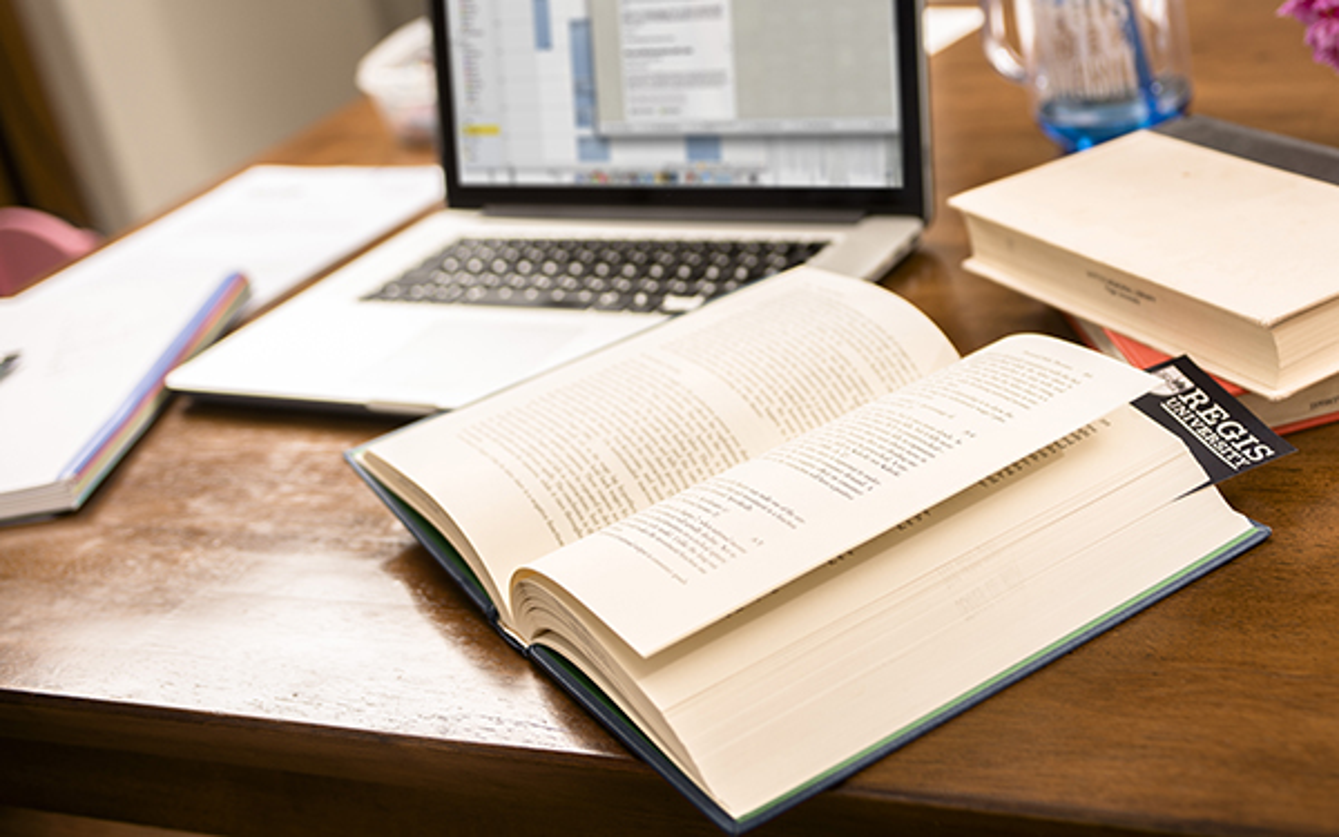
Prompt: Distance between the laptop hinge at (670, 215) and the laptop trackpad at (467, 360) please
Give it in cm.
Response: 18.8

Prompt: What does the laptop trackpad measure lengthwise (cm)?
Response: 11.6

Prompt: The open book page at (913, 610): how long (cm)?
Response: 22.3

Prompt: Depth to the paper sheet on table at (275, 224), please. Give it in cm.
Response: 119.0

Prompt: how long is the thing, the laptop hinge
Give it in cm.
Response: 21.3

